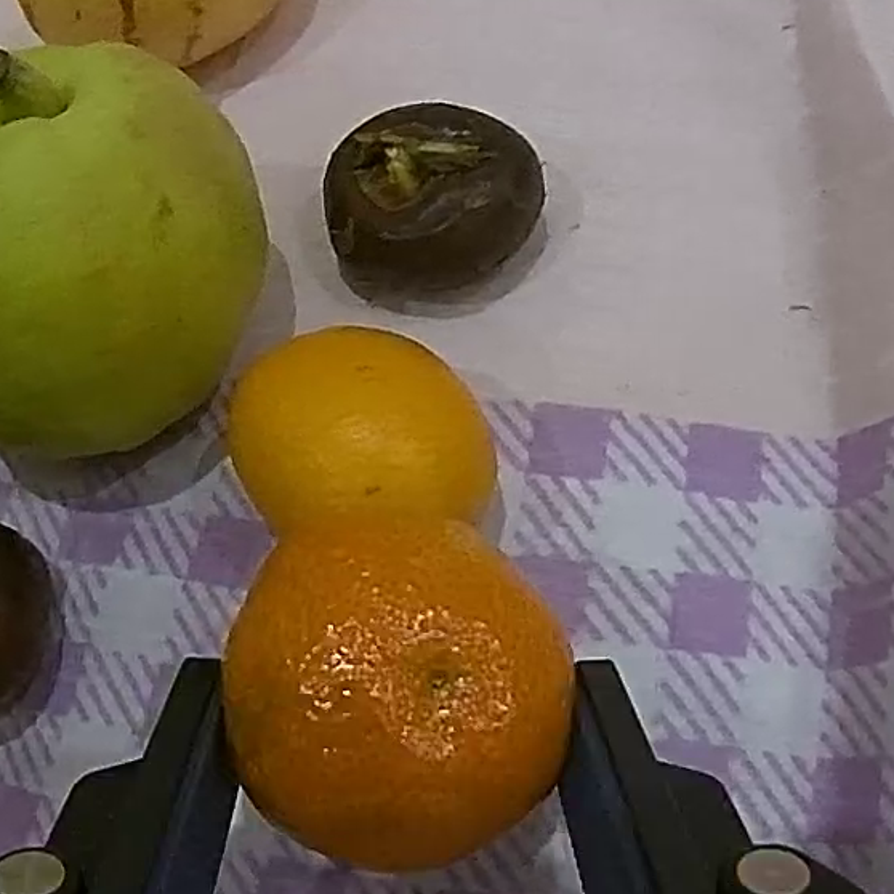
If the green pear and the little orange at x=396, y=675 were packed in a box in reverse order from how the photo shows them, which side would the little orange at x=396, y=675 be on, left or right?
Left.
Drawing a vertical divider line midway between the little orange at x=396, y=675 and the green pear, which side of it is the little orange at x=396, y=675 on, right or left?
Right.
